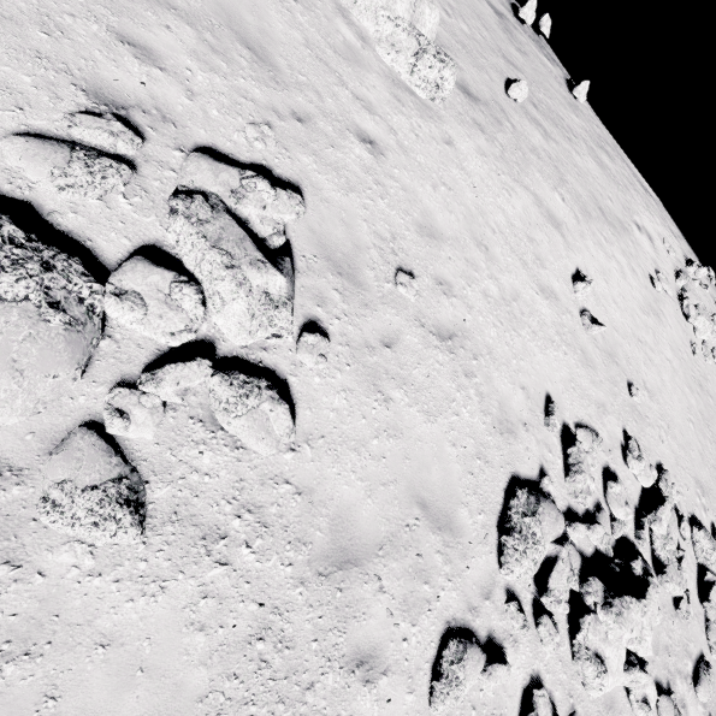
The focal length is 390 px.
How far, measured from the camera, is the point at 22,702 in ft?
9.35

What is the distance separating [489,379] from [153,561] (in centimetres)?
617

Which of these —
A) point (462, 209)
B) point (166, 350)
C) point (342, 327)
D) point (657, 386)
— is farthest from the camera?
point (657, 386)

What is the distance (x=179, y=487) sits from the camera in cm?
389

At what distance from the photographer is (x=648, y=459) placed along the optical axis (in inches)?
401

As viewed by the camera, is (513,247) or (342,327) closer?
(342,327)

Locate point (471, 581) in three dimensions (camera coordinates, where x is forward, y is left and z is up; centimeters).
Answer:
(575, -171, -337)

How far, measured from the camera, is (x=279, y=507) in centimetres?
441

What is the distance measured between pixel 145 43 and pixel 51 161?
261 centimetres

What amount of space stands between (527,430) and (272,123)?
7.31 metres

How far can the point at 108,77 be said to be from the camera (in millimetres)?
4855

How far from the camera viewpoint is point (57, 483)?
331cm

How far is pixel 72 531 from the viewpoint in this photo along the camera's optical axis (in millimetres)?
3283

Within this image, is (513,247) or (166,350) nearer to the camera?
(166,350)

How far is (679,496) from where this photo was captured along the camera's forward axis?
10753mm

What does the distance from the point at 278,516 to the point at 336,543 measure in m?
0.84

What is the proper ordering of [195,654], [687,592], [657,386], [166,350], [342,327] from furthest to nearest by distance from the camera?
[657,386]
[687,592]
[342,327]
[166,350]
[195,654]

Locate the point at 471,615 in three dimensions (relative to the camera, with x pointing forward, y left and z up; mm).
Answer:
(5562, -1652, -3758)

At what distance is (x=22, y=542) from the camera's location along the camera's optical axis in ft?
10.2

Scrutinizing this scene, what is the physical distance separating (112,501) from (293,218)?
4.12m

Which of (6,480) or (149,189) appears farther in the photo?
(149,189)

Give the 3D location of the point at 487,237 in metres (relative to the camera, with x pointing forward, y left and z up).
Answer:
(9.10, -3.08, 2.84)

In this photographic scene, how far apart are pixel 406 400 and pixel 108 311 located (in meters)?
4.10
